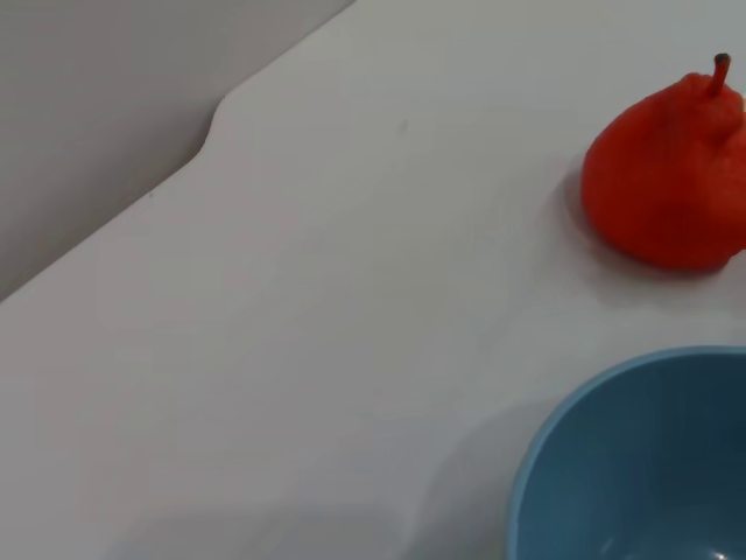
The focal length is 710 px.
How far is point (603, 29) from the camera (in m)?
0.453
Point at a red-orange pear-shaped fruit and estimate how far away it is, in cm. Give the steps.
Pixel: (667, 175)
Edges: (663, 90), (663, 267)
Size in pixels = 267 − 90 = 177 px
Actual size ≈ 7.9 cm
Depth = focal length × actual size / size in pixels = 710 × 7.9 / 177 = 31.7 cm
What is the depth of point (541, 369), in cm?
29.6
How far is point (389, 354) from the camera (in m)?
0.301
